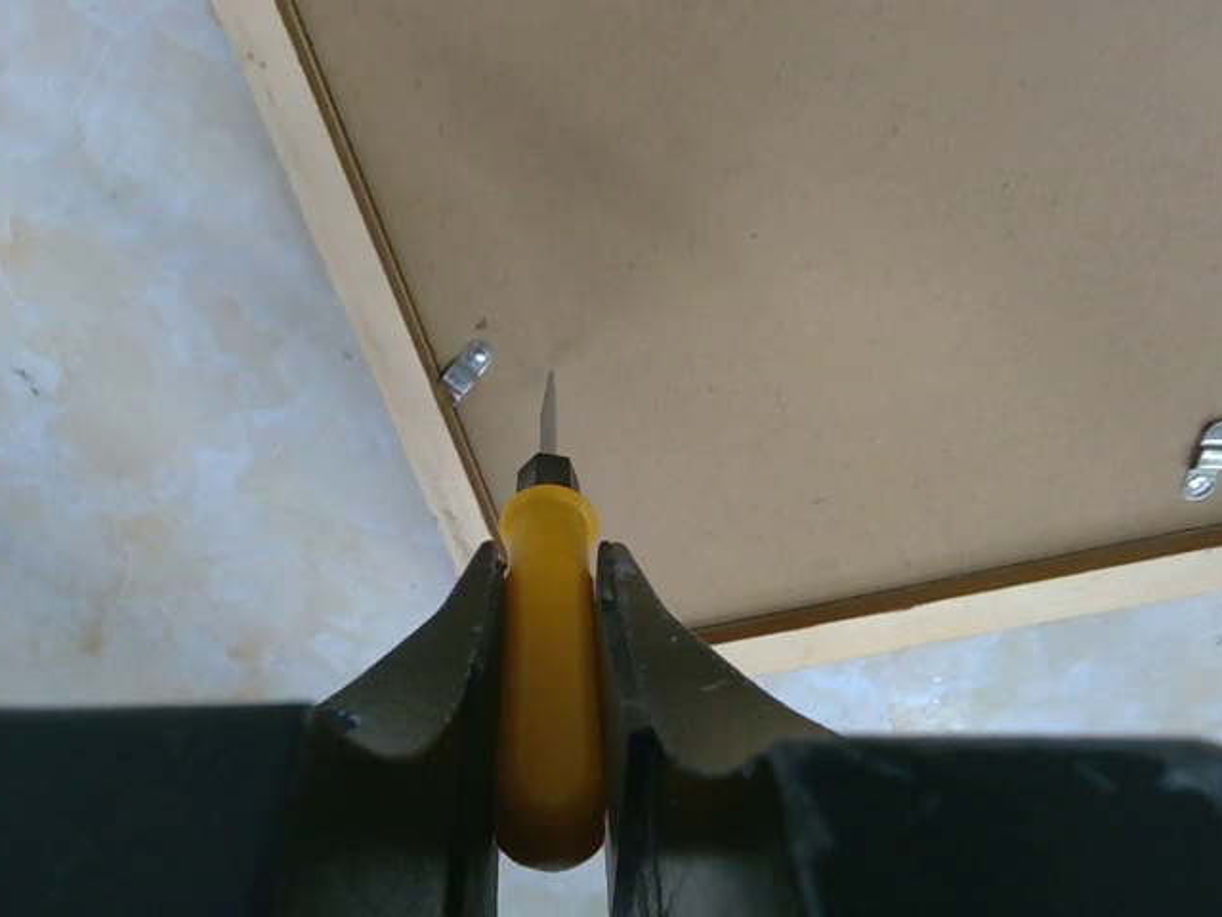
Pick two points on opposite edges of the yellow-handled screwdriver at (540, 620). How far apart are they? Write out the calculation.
Real span ~ 1.3 cm
Edge pixels: (506, 620), (594, 620)
Span in the image = 594 - 506 = 88 px
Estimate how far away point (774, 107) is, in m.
0.192
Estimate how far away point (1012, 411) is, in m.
0.216
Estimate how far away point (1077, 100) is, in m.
0.184
